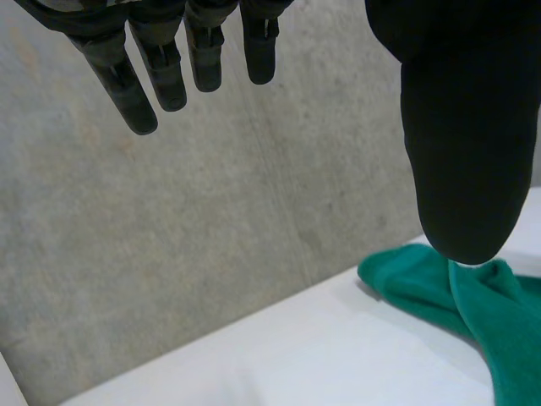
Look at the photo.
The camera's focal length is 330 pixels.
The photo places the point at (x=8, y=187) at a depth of 22.1 inches.
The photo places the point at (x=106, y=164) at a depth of 23.6 inches.
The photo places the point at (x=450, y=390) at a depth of 16.3 inches.
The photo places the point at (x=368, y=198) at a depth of 29.7 inches.
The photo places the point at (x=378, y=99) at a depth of 29.3 inches.
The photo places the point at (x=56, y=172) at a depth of 22.8 inches.
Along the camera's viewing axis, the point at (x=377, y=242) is 30.3 inches out.
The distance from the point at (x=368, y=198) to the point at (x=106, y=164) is 21.5 inches.
